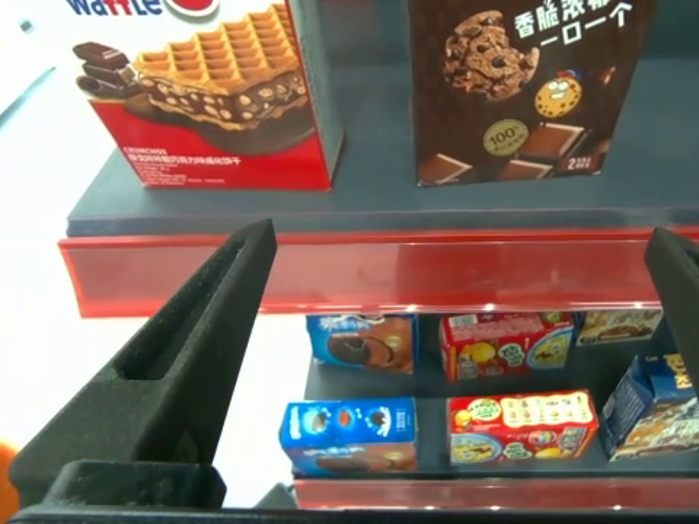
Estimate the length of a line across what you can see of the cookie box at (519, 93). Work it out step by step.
Actual span ≈ 8.1 cm
Edges: (414, 93), (626, 93)
Span in the image = 626 − 414 = 212 px
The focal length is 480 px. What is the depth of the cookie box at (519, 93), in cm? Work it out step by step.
Depth = focal length × actual span / span in the image = 480 × 8.1 / 212 = 18.3 cm
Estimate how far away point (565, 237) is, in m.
0.200
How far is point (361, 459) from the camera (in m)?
0.459
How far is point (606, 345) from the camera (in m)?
0.557
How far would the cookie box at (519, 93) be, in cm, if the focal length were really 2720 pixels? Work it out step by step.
Depth = focal length × actual span / span in the image = 2720 × 8.1 / 212 = 103.9 cm
